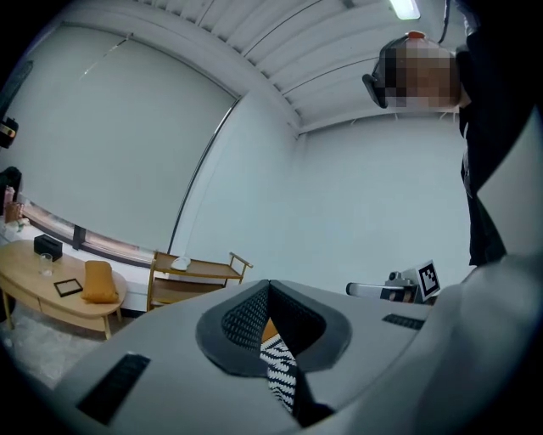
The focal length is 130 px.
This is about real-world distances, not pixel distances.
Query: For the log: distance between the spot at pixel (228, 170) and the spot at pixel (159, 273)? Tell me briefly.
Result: roughly 3.9 feet
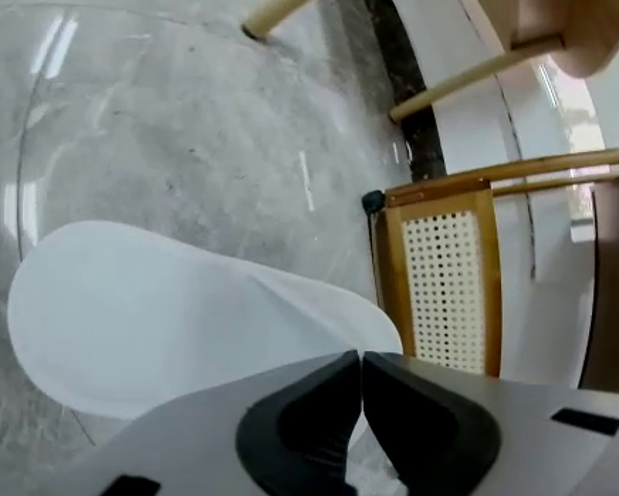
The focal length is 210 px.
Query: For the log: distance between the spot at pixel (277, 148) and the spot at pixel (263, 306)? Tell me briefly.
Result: roughly 0.5 feet
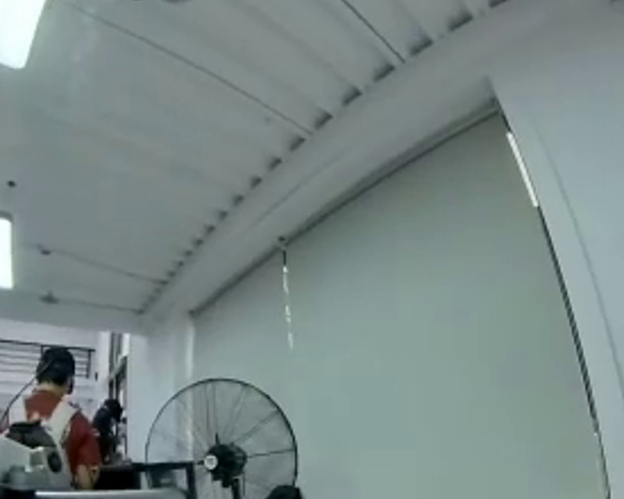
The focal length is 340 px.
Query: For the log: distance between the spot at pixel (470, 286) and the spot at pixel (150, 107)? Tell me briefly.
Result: roughly 7.6 feet
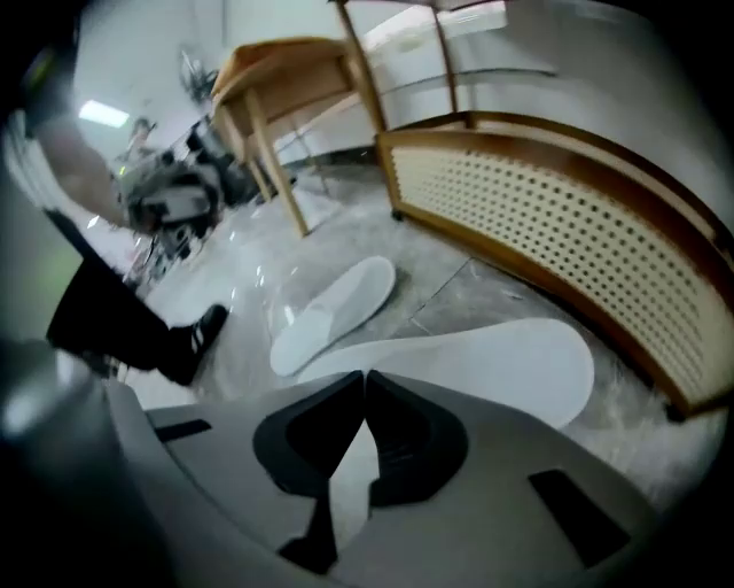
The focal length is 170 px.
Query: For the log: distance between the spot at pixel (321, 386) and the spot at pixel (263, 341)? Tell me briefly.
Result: roughly 1.0 feet
